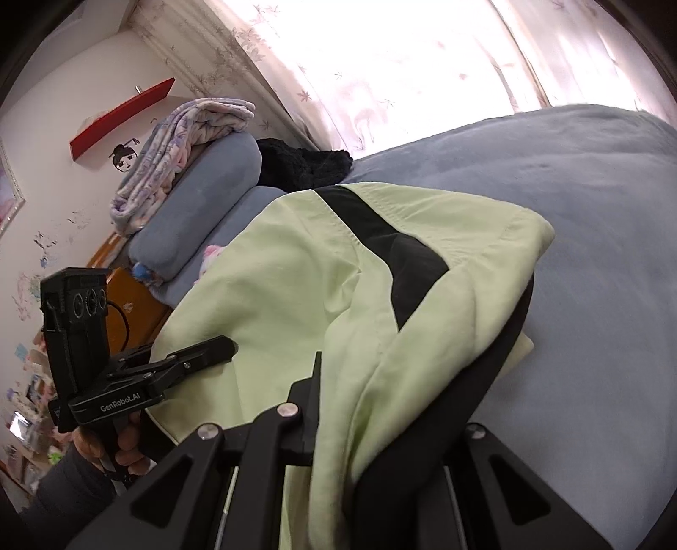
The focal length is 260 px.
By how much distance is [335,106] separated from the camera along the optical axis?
0.870m

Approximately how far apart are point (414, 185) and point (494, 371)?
1.886 feet

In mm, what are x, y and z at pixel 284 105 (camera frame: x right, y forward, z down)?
(-236, 893, -801)

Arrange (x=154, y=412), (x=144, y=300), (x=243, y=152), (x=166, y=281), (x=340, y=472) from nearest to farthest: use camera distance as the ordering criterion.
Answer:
(x=340, y=472), (x=154, y=412), (x=166, y=281), (x=243, y=152), (x=144, y=300)

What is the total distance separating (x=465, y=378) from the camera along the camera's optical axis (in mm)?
70

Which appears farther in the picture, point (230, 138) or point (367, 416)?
point (230, 138)

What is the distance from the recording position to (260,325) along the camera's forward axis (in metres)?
0.190

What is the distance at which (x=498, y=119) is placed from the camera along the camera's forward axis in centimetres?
56.5

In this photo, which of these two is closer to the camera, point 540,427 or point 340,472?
point 340,472

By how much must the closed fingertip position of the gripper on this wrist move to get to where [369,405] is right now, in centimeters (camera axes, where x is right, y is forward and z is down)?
(0.8, -5.7, -0.2)

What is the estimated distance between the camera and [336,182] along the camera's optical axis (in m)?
0.869

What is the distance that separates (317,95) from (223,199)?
2.036 ft

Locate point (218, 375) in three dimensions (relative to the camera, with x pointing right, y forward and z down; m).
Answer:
(-0.090, 0.173, 0.063)

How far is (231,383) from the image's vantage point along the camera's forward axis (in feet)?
0.559

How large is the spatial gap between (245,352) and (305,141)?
3.647 ft

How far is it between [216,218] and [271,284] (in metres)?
0.617

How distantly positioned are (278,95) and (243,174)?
1.603 ft

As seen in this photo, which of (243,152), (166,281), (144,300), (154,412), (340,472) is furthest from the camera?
(144,300)

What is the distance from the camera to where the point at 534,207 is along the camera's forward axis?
0.302m

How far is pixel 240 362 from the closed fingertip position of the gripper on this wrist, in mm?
91

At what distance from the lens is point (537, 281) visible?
242 mm

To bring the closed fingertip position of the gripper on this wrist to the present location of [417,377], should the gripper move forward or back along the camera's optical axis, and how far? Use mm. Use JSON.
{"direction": "back", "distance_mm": 62}

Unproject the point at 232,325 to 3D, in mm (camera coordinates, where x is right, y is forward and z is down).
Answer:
(-83, 191, 28)

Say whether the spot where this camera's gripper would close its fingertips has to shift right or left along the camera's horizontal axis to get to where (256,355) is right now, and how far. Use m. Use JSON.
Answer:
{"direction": "left", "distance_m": 0.062}

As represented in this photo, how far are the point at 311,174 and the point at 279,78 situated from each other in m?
0.493

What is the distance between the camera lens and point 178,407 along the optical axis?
15.4 centimetres

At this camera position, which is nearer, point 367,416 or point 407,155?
point 367,416
